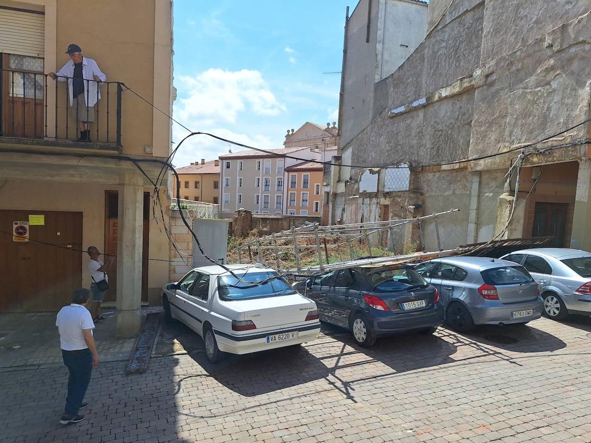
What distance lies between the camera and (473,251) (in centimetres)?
983

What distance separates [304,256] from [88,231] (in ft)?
31.0

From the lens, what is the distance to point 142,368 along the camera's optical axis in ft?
19.5

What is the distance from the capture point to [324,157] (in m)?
49.3

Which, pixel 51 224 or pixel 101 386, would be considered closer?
pixel 101 386

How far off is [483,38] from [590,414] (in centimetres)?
1269

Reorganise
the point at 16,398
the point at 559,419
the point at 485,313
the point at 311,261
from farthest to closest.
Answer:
the point at 311,261
the point at 485,313
the point at 16,398
the point at 559,419

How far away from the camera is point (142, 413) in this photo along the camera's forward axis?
4715 millimetres

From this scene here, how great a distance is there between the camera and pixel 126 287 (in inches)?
293

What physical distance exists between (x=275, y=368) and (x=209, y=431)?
1849 millimetres

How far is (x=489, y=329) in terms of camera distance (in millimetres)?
7733

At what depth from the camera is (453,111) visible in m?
14.8

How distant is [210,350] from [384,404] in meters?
2.81

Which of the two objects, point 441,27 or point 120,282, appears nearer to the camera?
point 120,282

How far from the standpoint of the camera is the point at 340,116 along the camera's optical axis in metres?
25.2

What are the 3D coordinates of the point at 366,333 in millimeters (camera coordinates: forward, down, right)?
(6666, 1896, 1201)

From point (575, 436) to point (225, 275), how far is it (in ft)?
17.0

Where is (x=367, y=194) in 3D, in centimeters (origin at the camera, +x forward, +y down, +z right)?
(2001, -135, 363)

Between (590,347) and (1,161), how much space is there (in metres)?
10.5

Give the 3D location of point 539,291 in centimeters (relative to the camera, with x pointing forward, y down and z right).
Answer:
(735, 132, 457)

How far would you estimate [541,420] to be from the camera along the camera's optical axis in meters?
4.37

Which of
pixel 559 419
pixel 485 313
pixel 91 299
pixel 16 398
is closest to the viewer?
pixel 559 419

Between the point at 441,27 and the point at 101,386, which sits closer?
the point at 101,386
